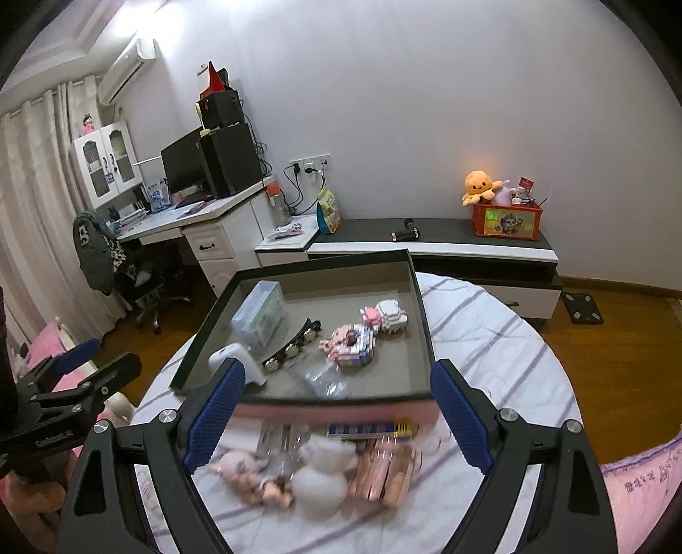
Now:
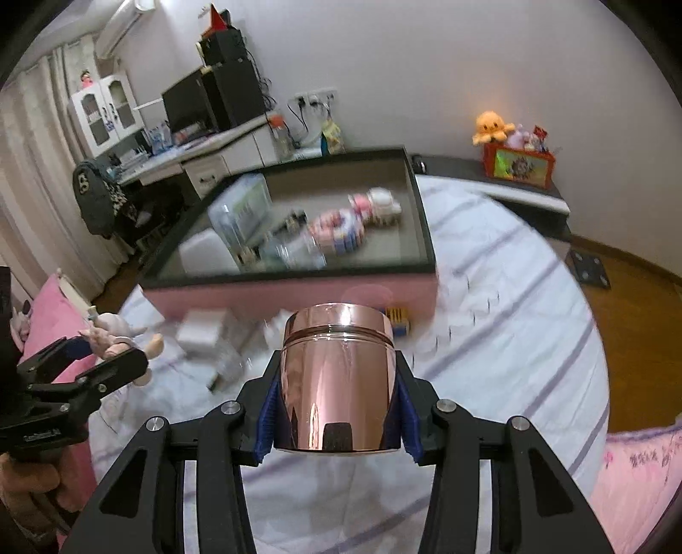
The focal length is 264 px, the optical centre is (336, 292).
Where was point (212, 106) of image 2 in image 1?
[210, 171]
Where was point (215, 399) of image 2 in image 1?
hidden
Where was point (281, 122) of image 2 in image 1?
[277, 189]
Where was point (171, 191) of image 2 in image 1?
[170, 251]
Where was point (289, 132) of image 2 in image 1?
[285, 199]
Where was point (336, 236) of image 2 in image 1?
[353, 353]
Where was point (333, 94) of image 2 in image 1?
[327, 160]
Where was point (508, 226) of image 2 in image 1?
[500, 323]
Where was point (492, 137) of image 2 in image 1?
[481, 197]
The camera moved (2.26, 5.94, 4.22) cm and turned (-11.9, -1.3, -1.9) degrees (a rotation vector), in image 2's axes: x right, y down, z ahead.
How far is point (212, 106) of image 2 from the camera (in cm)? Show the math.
In image 1: (210, 171)
Lens distortion: too large to triangulate
Depth: about 95.9 cm
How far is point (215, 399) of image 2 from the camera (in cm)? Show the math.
In image 1: hidden, so can't triangulate
Depth: about 17.8 cm
